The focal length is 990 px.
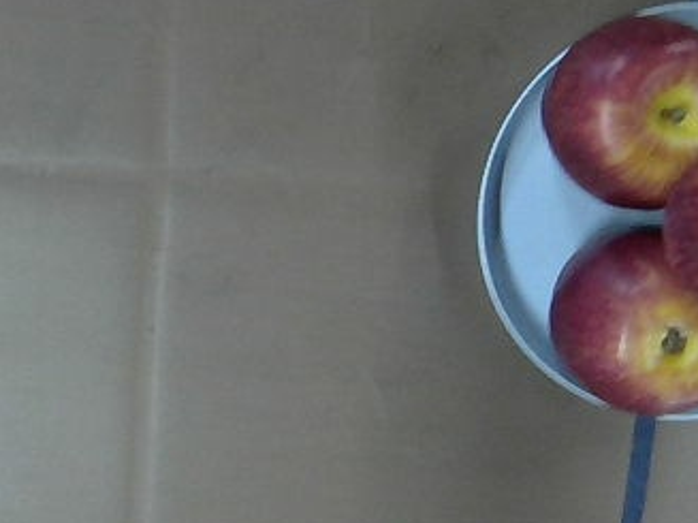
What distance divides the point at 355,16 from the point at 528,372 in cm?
18.3

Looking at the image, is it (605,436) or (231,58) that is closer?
(231,58)

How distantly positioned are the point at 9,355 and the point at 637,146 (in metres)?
0.291

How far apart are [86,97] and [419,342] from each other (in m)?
0.191

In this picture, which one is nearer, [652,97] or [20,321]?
[652,97]

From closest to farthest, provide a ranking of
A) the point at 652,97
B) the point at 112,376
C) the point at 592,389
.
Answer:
the point at 652,97
the point at 592,389
the point at 112,376

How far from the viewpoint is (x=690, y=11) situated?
1.438 feet

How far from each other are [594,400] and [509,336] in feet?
0.156

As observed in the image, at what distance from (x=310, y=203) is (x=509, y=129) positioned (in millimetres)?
94

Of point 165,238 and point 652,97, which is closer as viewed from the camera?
point 652,97

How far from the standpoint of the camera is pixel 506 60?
17.83 inches

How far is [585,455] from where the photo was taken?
0.480 meters

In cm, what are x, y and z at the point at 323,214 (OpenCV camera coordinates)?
(-1.2, -2.2, 45.6)

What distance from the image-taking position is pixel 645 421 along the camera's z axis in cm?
48.0

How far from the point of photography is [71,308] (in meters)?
0.453

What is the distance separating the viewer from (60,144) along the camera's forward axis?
0.443 metres

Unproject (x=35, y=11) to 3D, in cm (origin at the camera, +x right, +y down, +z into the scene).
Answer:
(-14.1, -11.3, 43.4)

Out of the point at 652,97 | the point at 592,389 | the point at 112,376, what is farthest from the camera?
the point at 112,376

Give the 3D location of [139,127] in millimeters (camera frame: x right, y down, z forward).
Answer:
(-95, -62, 445)

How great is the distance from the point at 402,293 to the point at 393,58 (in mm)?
107

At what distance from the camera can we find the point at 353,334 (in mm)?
465

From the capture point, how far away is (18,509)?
0.464m

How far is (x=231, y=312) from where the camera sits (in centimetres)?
45.9
